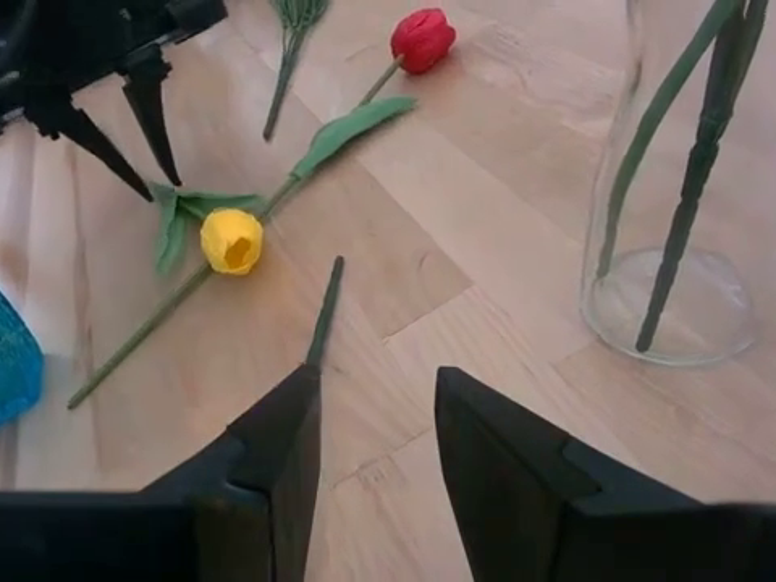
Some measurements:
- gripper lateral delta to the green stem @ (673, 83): right by 73 mm
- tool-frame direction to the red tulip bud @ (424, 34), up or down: up
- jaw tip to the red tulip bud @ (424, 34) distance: 290 mm
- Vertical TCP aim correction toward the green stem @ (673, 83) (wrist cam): up
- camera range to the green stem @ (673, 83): 126 mm
